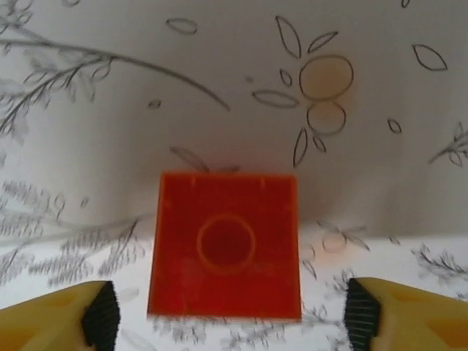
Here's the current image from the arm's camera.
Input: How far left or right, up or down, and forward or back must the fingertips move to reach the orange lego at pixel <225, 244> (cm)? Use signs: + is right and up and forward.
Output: -0.2, +1.6, +0.0
